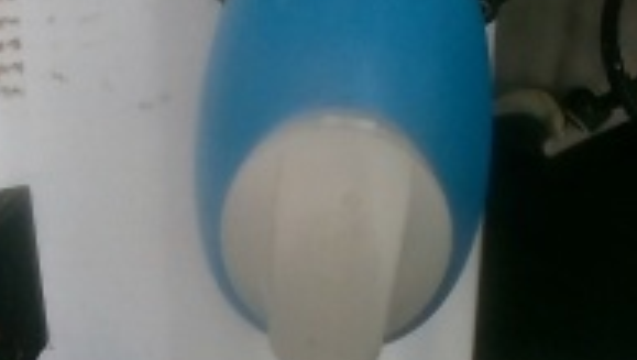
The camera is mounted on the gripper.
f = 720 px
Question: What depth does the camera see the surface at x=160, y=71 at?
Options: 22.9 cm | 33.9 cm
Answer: 33.9 cm

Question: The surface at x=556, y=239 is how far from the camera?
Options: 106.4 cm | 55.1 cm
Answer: 55.1 cm

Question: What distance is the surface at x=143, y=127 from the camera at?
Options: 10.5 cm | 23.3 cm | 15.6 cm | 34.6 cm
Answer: 34.6 cm

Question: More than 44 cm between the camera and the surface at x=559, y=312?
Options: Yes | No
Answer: Yes

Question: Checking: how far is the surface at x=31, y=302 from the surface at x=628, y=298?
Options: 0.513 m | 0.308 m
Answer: 0.513 m

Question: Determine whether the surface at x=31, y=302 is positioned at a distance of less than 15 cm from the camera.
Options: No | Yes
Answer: Yes

